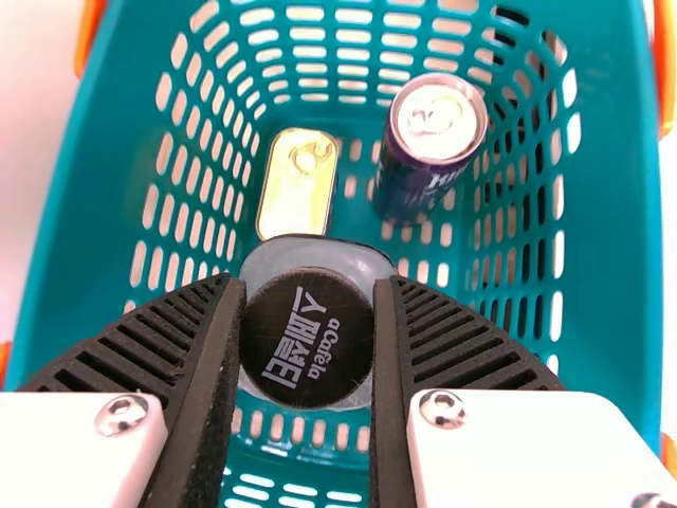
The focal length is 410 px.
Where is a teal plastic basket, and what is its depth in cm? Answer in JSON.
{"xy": [544, 237], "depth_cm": 24.1}
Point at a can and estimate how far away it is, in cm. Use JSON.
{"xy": [438, 116], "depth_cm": 23.3}
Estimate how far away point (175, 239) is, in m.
0.265
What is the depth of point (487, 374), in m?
0.083
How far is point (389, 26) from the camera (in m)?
0.289
